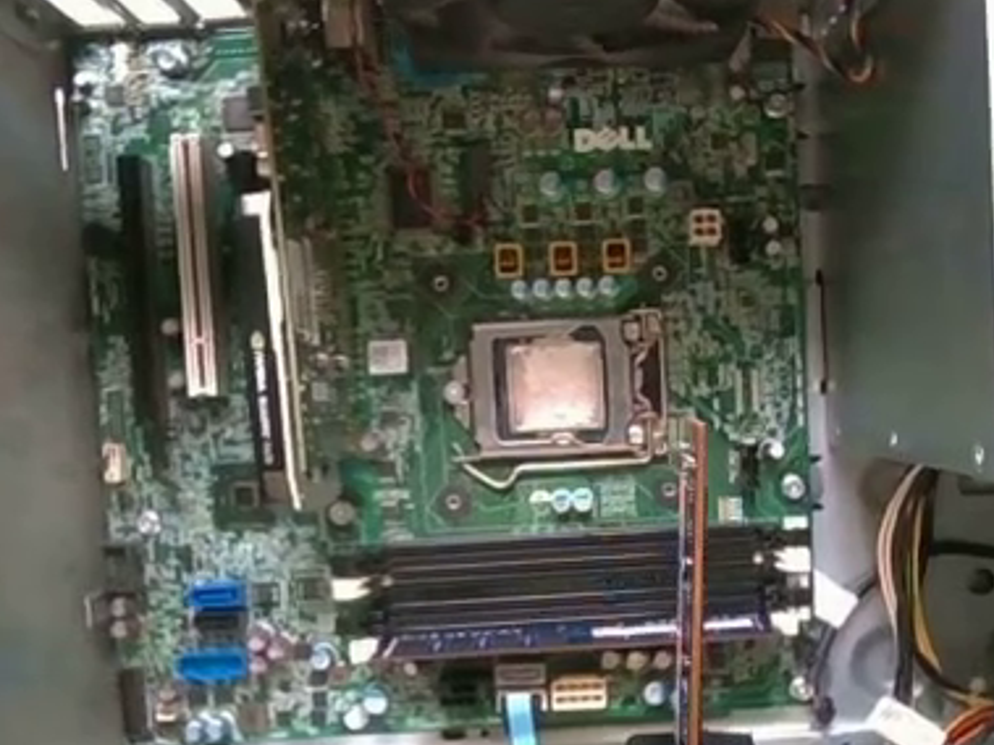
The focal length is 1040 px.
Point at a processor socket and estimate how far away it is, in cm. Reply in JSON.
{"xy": [559, 389], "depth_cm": 35.6}
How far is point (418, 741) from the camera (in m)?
0.38
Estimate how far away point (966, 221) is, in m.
0.24
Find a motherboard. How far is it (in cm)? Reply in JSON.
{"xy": [413, 313], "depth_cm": 35.8}
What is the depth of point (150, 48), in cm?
34.7
